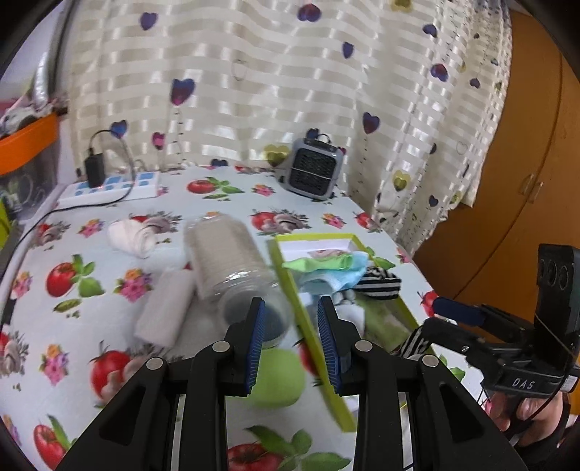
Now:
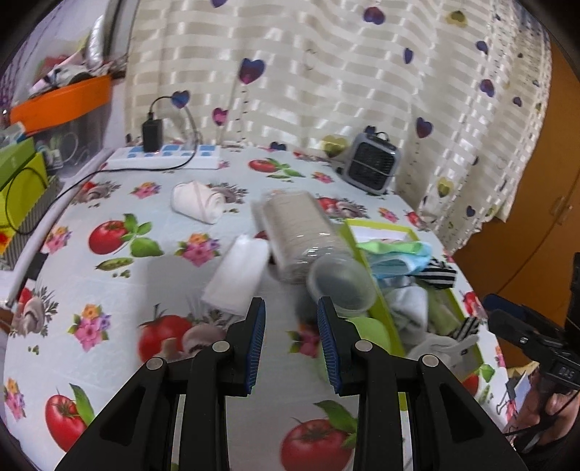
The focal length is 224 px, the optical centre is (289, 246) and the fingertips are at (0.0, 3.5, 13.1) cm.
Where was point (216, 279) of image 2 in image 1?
[146, 315]
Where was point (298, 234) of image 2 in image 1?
[215, 264]
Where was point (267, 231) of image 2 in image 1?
[192, 262]
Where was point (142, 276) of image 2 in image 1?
[89, 315]
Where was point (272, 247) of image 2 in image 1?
[195, 278]
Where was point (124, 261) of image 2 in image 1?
[75, 302]
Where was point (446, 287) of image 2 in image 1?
[391, 297]
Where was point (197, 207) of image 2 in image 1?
[127, 244]
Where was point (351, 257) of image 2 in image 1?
[270, 281]
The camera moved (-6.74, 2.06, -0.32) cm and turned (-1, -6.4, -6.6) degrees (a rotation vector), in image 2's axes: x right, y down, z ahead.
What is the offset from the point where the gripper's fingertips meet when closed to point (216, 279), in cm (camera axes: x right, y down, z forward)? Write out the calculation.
In image 1: (146, 315)
Lens distortion: too large to triangulate
Depth ≈ 22.1 cm
Right of the camera ≈ -7.5 cm
Down from the camera ≈ 3.5 cm
From the fingertips = (right, down, depth) - fingertips = (-7.5, 3.5, 22.1) - (0.0, 3.5, 13.1) = (-7.5, 0.0, 9.0) cm
Would closing now pinch that exact spot? no
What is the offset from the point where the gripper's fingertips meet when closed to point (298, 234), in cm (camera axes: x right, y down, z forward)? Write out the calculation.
In image 1: (215, 264)
Lens distortion: too large to triangulate
Depth ≈ 23.9 cm
Right of the camera = (x - centre x) × depth / focal length = (298 - 289) × 23.9 / 224 = 1.0 cm
Down from the camera = (y - centre y) × depth / focal length = (234 - 246) × 23.9 / 224 = -1.3 cm
From the fingertips = (right, down, depth) - fingertips = (1.0, -1.3, 23.9) - (0.0, 3.5, 13.1) = (1.0, -4.8, 10.8) cm
Would closing now pinch that exact spot? no
